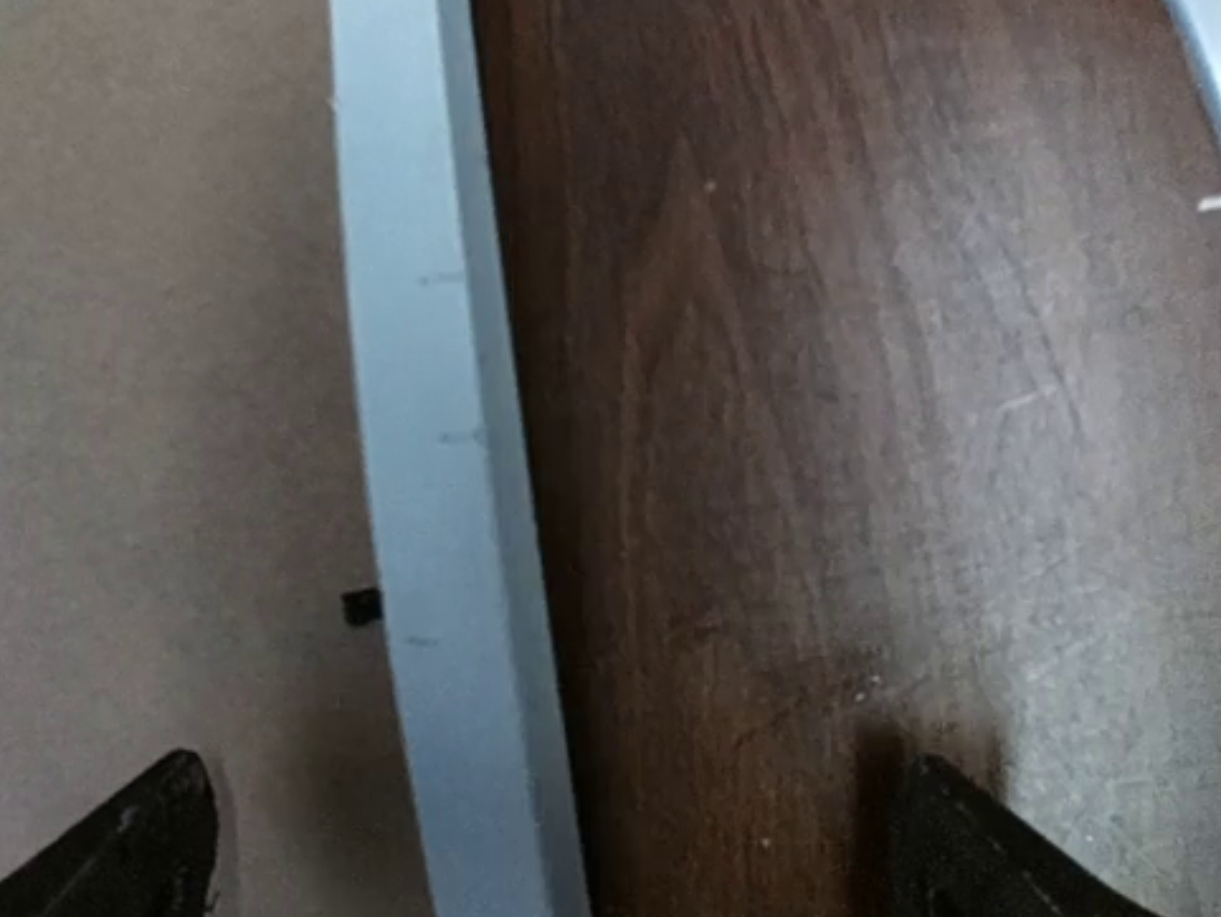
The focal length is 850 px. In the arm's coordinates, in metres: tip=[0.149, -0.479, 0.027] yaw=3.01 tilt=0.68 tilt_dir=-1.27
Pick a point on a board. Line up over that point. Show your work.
Board: at (41, 421)
Where the gripper would land: (594, 777)
Error right in the image ≈ -0.096 m
Error up in the image ≈ 0.050 m
Image right, in the arm's axes = (cos(yaw), sin(yaw)) = (cos(3.01), sin(3.01)) = (-0.991, 0.131)
Image up, in the arm's axes = (-sin(yaw), cos(yaw)) = (-0.131, -0.991)
Move = error right * image right + error up * image up = -0.096 * (-0.991, 0.131) + 0.050 * (-0.131, -0.991) = (0.089, -0.062) m
New position = tip + move = (0.149, -0.479) + (0.089, -0.062) = (0.238, -0.541) m
Length of the move = sqrt(0.089^2 + (-0.062)^2) = 0.108 m
Lined up to begin with (within 0.02 m)? 0.108 >= 0.02, so no
